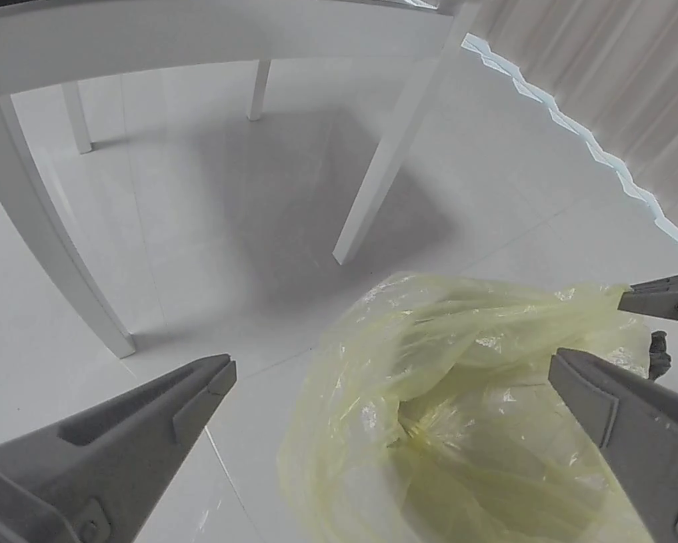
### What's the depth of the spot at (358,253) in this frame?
567 millimetres

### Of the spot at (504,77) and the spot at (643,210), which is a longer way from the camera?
The spot at (504,77)

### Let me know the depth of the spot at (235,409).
409 millimetres

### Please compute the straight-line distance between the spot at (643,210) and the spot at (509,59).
885 millimetres

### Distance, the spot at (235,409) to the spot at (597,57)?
1536 millimetres

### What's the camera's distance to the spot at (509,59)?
1239 millimetres

